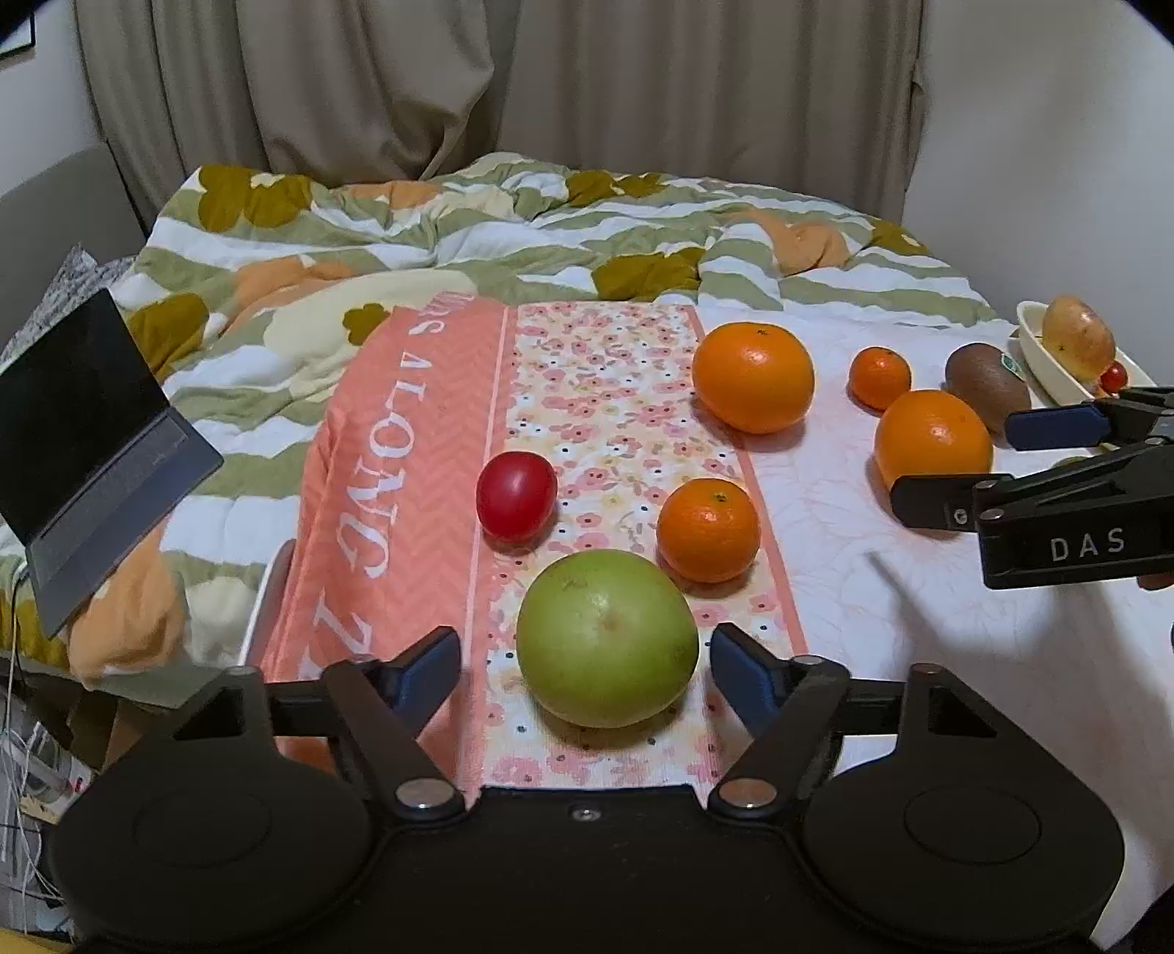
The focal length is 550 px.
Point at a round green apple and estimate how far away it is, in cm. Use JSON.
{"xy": [608, 638], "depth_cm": 13.4}
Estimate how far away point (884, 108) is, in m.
0.994
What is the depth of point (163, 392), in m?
0.582
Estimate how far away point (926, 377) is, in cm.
29.2
